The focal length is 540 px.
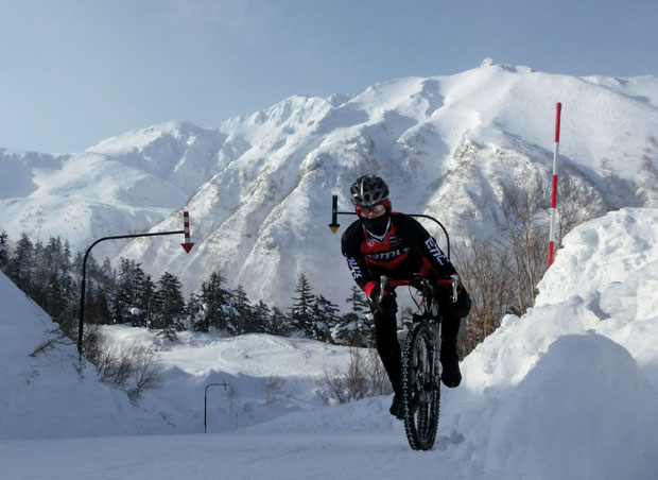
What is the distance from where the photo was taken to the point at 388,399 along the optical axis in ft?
41.8

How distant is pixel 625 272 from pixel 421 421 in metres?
6.95

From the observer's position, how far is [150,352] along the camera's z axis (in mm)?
51531

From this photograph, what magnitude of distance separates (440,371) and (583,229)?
7.56 m

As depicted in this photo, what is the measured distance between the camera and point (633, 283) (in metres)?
6.82

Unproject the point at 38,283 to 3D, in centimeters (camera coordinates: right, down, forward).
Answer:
(-4215, 624, 7862)

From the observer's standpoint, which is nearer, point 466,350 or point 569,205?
point 466,350

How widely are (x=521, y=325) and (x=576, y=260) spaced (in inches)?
178

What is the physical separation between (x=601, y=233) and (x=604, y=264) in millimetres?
789

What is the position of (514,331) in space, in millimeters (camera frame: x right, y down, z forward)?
(2556, 1267, 7473)

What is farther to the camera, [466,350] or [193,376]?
[193,376]

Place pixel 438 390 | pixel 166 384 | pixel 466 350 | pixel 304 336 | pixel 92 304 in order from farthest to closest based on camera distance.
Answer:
pixel 304 336, pixel 92 304, pixel 166 384, pixel 466 350, pixel 438 390

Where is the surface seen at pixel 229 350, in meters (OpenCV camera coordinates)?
(-12.00, 13.42, 65.50)

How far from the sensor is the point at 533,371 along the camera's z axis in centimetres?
421

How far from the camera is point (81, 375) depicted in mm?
14859

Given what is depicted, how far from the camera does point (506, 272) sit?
32.2 m

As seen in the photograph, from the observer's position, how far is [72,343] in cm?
1598

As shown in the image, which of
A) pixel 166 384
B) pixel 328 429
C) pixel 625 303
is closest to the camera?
pixel 625 303

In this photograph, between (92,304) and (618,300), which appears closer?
(618,300)

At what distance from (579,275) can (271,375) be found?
48.5 metres

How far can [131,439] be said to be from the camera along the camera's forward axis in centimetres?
695

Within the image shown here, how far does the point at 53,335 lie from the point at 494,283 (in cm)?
2249

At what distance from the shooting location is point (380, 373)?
39.0 meters
